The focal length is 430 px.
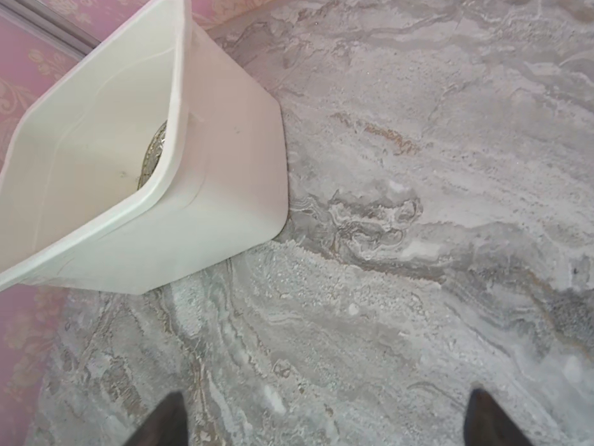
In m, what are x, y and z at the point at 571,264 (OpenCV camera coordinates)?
(0.199, 0.027, 0.304)

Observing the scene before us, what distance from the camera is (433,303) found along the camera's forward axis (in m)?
0.360

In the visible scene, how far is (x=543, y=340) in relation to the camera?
0.305 m

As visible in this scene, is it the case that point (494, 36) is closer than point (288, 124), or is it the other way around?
point (494, 36)

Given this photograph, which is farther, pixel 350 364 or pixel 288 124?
pixel 288 124

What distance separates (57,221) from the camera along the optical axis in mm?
578

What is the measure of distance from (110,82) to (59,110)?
0.290ft

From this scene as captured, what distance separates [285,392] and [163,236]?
0.596 ft

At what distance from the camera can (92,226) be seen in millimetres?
371

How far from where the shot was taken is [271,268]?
0.480m

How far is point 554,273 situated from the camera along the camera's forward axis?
0.309 meters

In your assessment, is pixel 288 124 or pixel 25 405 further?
pixel 25 405

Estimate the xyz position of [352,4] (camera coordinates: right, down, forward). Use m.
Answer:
(0.071, -0.259, 0.512)

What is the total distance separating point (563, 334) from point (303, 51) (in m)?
0.415

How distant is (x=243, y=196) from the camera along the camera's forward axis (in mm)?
420

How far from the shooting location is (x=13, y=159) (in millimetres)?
558

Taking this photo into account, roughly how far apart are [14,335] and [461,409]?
0.713 meters
